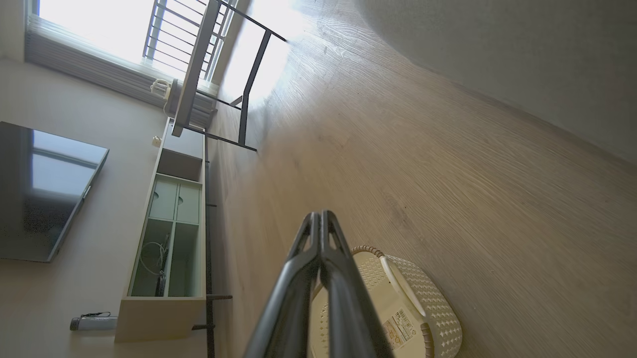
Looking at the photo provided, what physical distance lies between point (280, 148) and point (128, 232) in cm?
132.5

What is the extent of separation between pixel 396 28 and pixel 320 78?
0.799m

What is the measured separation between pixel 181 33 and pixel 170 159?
2006mm

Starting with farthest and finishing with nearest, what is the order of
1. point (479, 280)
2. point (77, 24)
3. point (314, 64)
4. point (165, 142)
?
point (77, 24) > point (165, 142) > point (314, 64) > point (479, 280)

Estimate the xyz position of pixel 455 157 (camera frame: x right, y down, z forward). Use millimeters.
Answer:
(277, -41, 500)

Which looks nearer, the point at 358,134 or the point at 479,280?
the point at 479,280

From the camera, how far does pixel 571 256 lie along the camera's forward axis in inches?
12.99

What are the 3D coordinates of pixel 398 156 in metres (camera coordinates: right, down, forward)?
(0.201, -0.054, 0.618)

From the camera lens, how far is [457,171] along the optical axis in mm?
490

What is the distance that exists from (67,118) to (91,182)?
1.017 meters

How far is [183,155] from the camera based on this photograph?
2065mm

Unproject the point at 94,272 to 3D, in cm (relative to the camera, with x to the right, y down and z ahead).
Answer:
(-131.0, 55.2, 139.0)

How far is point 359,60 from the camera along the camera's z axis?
0.853 metres

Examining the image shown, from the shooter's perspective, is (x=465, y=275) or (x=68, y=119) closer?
(x=465, y=275)

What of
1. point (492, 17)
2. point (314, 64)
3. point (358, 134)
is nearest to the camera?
point (492, 17)

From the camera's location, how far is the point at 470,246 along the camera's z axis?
44.0 cm

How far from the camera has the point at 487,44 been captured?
210 millimetres

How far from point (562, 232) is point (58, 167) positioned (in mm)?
2606

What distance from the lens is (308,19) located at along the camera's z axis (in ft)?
4.346

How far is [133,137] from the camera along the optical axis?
97.81 inches

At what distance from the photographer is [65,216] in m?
1.466

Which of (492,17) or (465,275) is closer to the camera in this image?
(492,17)

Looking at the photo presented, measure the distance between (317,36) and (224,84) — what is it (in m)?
2.241
